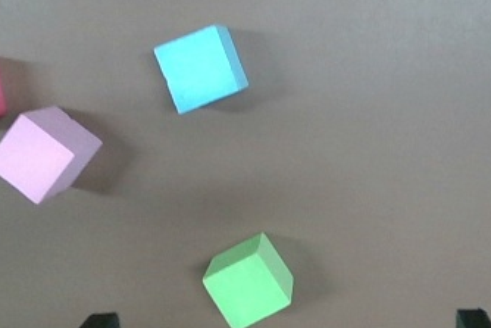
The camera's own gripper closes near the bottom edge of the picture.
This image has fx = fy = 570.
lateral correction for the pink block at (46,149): left
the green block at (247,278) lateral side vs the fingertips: left
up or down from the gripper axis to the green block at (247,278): down
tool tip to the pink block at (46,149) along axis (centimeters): 34.0
